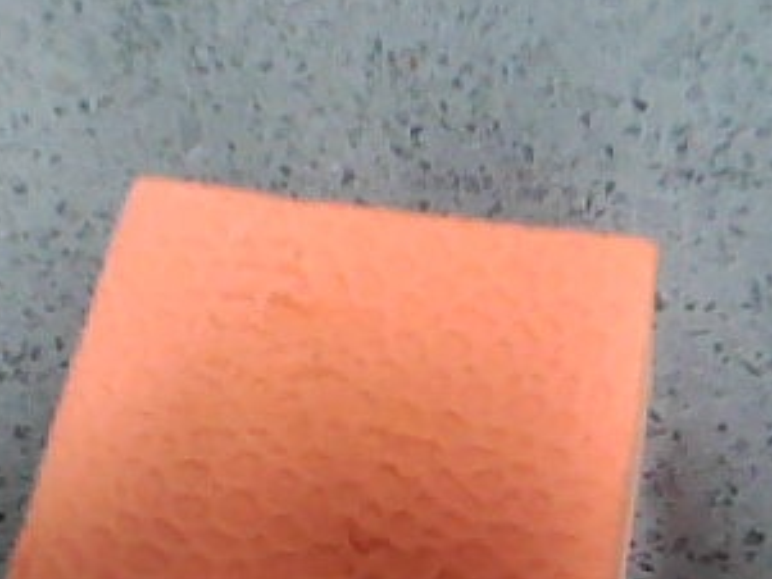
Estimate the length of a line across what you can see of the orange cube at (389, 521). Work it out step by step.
Physical span ≈ 6.0 cm
Edge pixels: (40, 478), (625, 551)
Span in the image = √((625 - 40)² + (551 - 478)²) = 590 px
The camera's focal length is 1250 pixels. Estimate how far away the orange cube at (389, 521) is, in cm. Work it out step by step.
Depth = focal length × physical span / span in the image = 1250 × 6.0 / 590 = 12.7 cm
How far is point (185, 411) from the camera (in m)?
0.133
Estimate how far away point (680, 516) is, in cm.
18.0
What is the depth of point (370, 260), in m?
0.136
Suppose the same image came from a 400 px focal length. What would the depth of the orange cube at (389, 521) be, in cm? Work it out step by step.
Depth = focal length × physical span / span in the image = 400 × 6.0 / 590 = 4.1 cm
